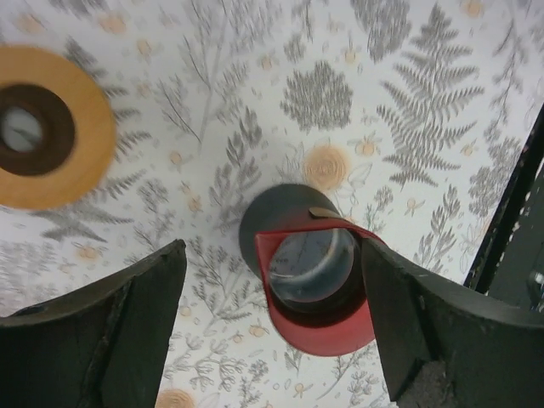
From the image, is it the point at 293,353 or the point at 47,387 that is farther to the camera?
the point at 293,353

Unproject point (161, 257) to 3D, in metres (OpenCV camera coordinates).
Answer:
(-0.041, 0.019, 0.119)

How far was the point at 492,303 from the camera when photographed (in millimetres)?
80

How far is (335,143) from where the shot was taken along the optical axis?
0.293 metres

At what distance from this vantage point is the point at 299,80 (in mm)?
280

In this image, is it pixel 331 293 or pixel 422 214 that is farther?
pixel 422 214

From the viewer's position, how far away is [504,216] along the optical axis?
1.079 ft

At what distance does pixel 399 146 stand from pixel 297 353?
21.6 cm

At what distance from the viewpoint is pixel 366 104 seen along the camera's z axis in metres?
0.291

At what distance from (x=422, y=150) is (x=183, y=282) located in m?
0.253

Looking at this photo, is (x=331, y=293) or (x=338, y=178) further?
(x=338, y=178)

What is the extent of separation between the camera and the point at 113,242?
27.7 centimetres

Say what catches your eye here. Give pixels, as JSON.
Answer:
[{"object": "red-topped jar", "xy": [314, 272]}]

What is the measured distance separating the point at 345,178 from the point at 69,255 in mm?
244

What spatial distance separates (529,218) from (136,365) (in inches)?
14.88

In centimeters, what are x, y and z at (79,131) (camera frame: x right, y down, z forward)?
(-15.0, -5.6, 25.1)

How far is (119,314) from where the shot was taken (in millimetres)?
86

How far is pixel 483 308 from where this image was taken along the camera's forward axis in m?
0.073
